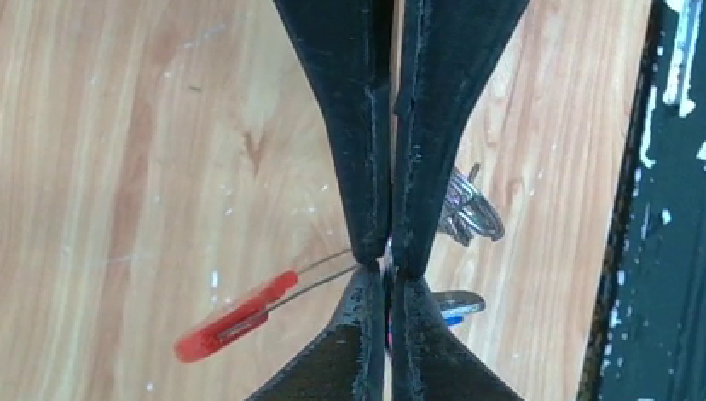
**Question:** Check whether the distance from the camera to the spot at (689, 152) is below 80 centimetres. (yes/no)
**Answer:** Yes

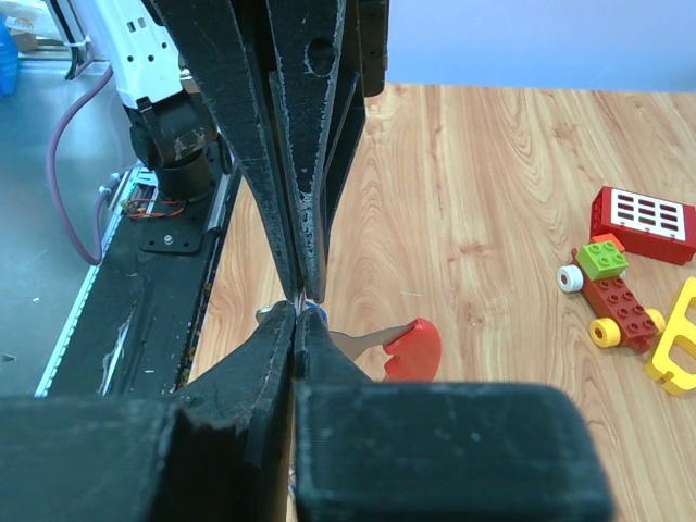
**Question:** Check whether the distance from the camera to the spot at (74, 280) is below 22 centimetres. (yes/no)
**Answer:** No

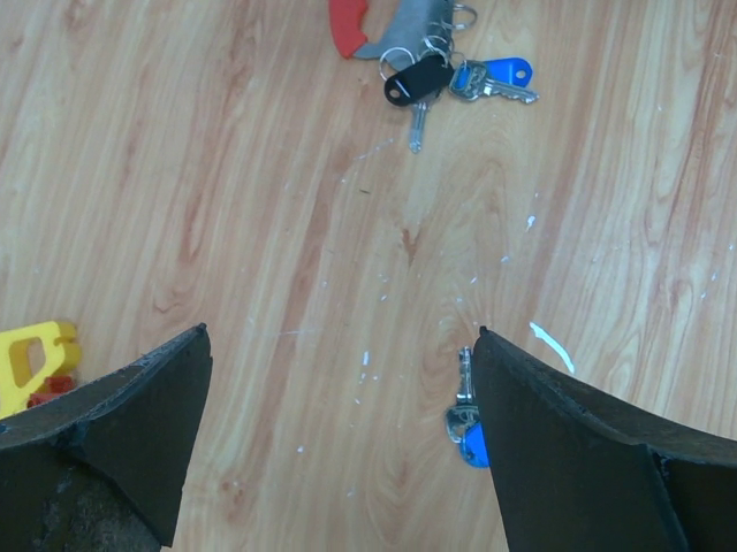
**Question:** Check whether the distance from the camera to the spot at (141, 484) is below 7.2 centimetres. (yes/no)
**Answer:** No

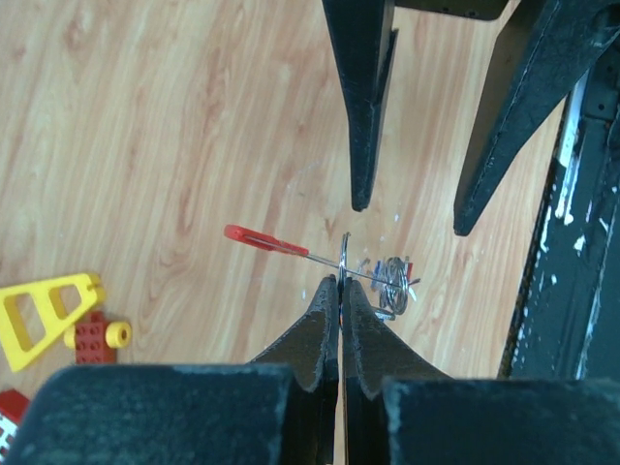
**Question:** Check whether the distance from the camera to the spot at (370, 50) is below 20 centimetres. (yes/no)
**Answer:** Yes

